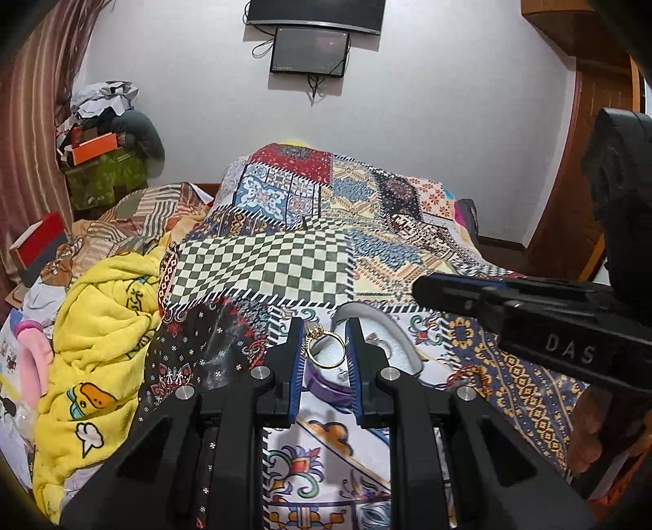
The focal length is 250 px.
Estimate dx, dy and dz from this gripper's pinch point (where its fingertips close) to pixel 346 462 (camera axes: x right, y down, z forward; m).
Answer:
(0.015, 0.112, 0.010)

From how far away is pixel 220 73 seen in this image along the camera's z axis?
1024mm

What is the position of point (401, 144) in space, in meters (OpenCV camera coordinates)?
(0.451, -0.717, 1.356)

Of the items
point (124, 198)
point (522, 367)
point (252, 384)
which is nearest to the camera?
point (252, 384)

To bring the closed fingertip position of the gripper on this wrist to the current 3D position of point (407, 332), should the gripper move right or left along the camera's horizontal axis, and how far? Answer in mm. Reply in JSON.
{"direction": "right", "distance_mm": 92}

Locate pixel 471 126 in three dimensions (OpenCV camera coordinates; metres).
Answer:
(0.936, -0.884, 1.255)

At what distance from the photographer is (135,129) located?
0.949 metres

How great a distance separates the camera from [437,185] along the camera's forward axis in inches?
31.70

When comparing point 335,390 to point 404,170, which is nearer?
point 335,390

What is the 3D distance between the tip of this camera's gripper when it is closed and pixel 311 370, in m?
0.076

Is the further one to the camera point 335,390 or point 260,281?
point 260,281

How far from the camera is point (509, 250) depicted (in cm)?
183.5

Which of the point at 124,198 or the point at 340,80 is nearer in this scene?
the point at 124,198

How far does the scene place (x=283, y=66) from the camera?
3.277 ft

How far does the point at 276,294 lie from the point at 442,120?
1.541 meters

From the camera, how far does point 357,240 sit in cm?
36.8

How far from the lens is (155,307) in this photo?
33.3cm

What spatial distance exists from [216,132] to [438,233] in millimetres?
1324

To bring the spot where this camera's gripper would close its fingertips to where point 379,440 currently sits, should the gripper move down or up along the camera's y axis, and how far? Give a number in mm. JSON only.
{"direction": "down", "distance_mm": 104}

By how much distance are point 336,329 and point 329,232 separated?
0.585ft

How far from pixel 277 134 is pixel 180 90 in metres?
0.702

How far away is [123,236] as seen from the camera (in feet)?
1.951

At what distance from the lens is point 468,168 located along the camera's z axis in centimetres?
143.8

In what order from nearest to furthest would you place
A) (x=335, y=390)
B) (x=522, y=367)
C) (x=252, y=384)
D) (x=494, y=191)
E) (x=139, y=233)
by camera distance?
(x=252, y=384) < (x=335, y=390) < (x=522, y=367) < (x=139, y=233) < (x=494, y=191)

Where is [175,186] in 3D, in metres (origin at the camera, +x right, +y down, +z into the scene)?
(-0.603, -0.304, 0.829)

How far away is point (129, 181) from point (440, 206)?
5.251 ft

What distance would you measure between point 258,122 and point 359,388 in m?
1.494
